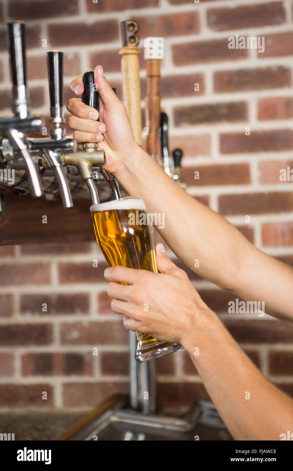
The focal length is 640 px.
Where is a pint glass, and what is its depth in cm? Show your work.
Pixel: (130, 253)
Edges: (115, 200), (156, 357)
Span in the image = √((156 - 115)² + (357 - 200)²) = 162 px
Real span ≈ 20.6 cm
Distance from the camera = focal length × real span / span in the image = 640 × 20.6 / 162 = 81.4 cm
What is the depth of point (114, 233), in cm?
80.3
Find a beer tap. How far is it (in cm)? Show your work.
Pixel: (57, 131)
Edges: (52, 50), (64, 206)
Span in the image = √((64 - 52)² + (206 - 50)²) = 156 px
Real span ≈ 18.9 cm
Distance from the camera = focal length × real span / span in the image = 640 × 18.9 / 156 = 77.5 cm
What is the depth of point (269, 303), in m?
1.089
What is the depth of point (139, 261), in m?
0.826
